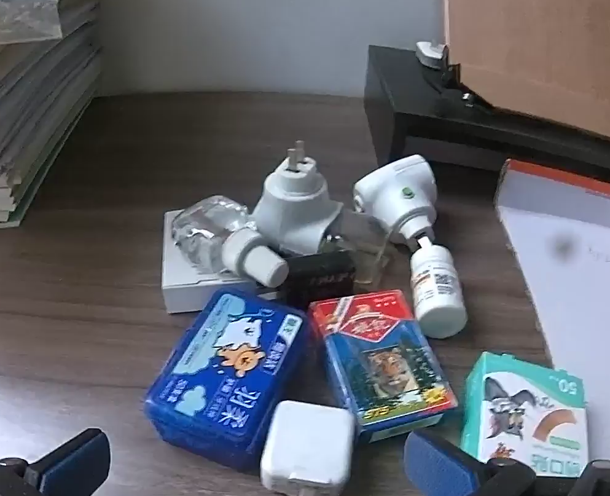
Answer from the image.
(1) So is pixel <308, 153> further from the camera than 1000 mm, would you say? Return JSON.
Solution: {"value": false}
(2) So is pixel <599, 428> further from the camera than 100 mm, would you say? Return JSON.
Solution: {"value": true}
(3) So is pixel <41, 338> further from the camera than 500 mm, would you say? Return JSON.
Solution: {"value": false}
